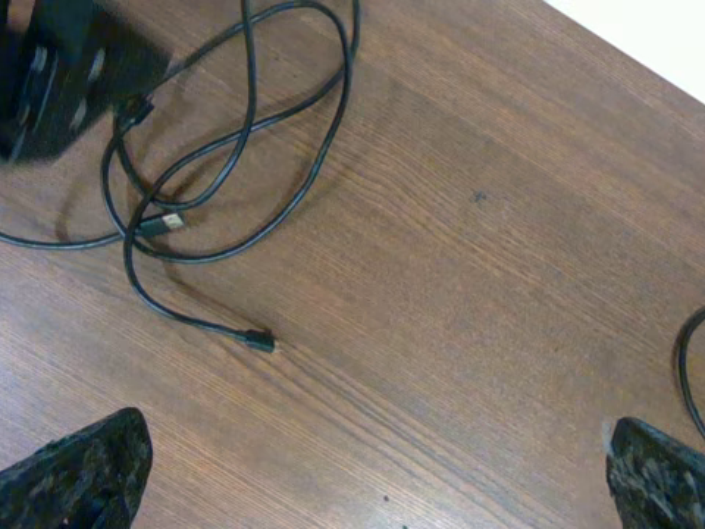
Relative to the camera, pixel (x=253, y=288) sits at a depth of 38 cm.
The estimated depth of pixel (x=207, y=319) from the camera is 37 cm.
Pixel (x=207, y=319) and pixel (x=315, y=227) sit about 11 cm from each other.
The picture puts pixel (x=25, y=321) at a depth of 37 cm.
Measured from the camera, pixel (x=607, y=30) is 42 cm away.
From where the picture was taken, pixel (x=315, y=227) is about 39 cm away.
